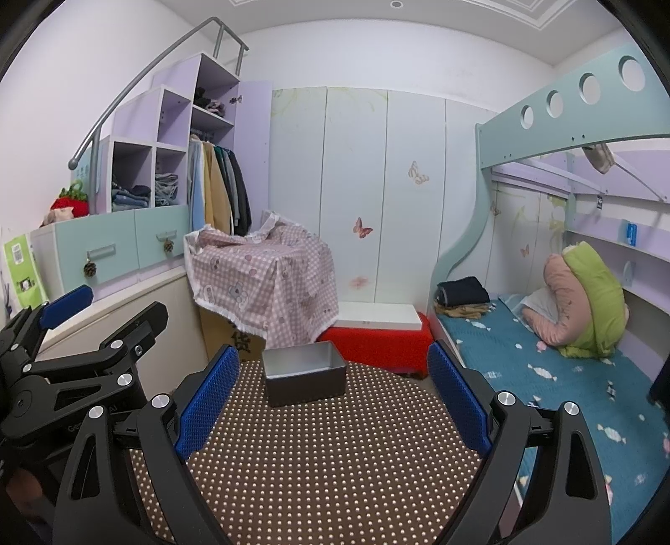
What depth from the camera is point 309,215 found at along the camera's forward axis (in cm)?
166.7

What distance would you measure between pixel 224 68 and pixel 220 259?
4.064 feet

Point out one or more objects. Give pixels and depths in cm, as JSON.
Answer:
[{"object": "box", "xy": [305, 372], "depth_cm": 41.3}]

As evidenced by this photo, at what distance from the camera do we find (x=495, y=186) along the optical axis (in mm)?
1426

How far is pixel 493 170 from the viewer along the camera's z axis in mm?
1370

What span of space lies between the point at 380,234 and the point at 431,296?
54.9 centimetres

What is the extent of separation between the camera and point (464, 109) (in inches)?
51.67

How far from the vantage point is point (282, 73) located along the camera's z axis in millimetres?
1391

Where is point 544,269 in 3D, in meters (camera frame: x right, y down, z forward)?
(1.341, -0.060, 1.217)

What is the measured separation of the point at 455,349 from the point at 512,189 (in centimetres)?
120.3

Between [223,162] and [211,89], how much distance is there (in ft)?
2.35

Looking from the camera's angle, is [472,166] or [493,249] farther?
[493,249]

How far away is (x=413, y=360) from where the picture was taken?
4.798 ft

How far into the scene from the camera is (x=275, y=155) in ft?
5.17

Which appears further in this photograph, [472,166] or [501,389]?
[472,166]

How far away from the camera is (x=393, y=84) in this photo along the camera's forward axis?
1344mm

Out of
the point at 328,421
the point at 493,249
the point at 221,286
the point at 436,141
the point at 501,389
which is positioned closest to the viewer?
the point at 328,421

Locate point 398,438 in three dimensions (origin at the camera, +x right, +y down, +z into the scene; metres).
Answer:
(0.106, 0.250, 0.342)
